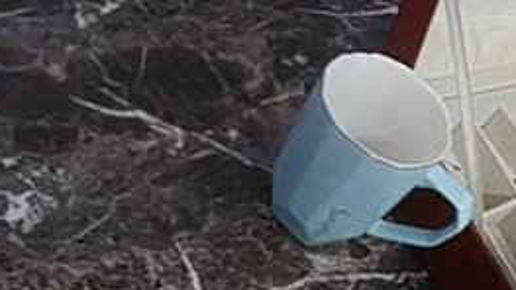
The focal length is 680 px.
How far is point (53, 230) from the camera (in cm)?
38.3
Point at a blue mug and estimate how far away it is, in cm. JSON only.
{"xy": [387, 122], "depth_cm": 38.8}
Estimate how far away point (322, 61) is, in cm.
54.7
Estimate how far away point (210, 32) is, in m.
0.532
